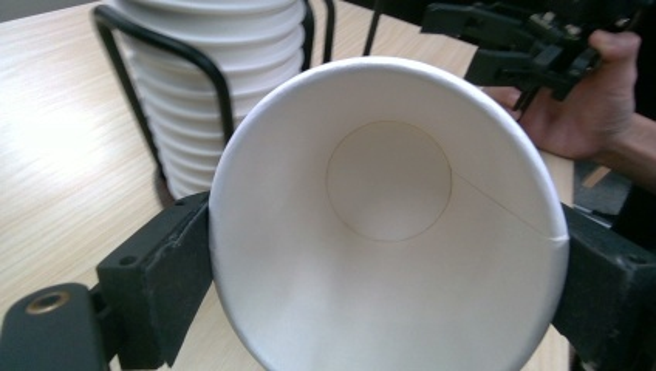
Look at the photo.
[INFO] depth reading for the spot at pixel x=468, y=240 (mm): 94
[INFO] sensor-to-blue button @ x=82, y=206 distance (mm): No blue button in this image
[INFO] distance from camera to the spot at pixel x=339, y=39 (mm): 455
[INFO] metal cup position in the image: Metal cup not found
